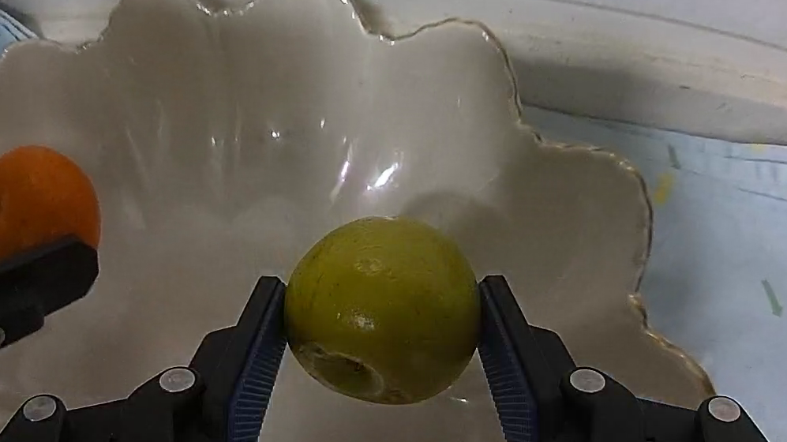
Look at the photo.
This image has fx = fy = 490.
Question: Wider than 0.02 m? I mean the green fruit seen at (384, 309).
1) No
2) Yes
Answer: 2

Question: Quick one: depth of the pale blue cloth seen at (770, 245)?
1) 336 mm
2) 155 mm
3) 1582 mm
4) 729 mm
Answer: 2

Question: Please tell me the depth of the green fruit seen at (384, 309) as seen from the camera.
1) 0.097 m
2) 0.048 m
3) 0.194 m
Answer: 1

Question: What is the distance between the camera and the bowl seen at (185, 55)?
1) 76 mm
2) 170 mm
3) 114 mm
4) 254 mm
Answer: 2

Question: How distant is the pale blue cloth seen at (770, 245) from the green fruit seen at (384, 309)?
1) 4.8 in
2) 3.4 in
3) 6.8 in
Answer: 3

